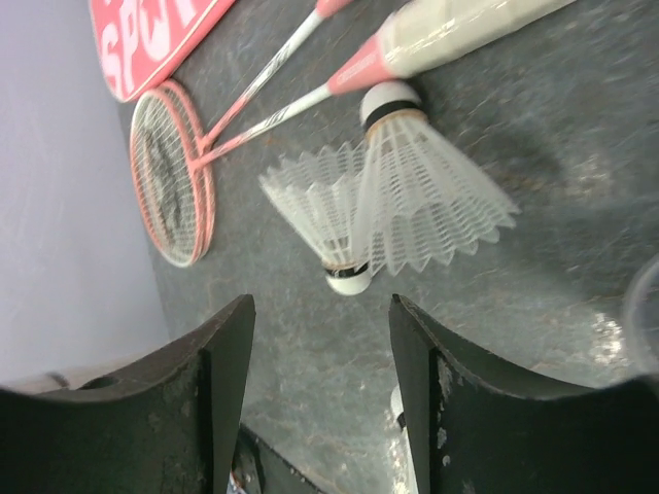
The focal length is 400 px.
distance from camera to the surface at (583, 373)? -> 5.8 in
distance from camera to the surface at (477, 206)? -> 6.4 in
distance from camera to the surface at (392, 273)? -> 8.6 in
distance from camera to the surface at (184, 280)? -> 21.5 in
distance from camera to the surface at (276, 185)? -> 7.5 in
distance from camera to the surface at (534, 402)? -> 1.9 in
